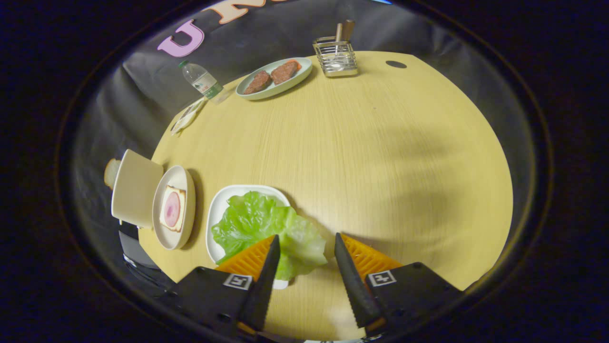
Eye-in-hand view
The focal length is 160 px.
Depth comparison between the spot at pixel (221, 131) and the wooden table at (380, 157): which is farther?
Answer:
Farther: the spot at pixel (221, 131)
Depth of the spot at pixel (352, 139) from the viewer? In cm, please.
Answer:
Somewhere near 20.9 centimetres.
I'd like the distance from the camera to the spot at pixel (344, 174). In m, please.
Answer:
Around 0.191 metres.
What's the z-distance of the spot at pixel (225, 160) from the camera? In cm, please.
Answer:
Maybe 26.0 centimetres.
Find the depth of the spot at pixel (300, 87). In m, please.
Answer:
0.295 metres, roughly.
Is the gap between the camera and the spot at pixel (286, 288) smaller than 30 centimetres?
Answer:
yes
